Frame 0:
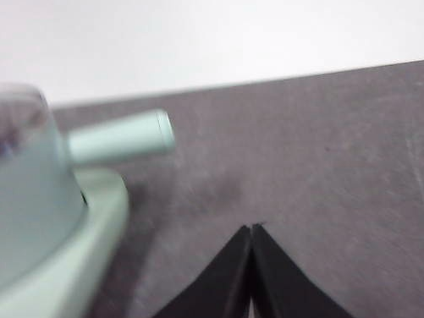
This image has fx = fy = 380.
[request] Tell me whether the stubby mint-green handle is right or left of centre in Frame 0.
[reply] Left
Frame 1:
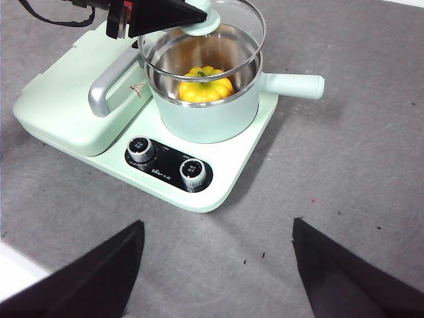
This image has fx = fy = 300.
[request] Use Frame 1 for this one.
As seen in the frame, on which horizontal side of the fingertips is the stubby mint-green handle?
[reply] Right
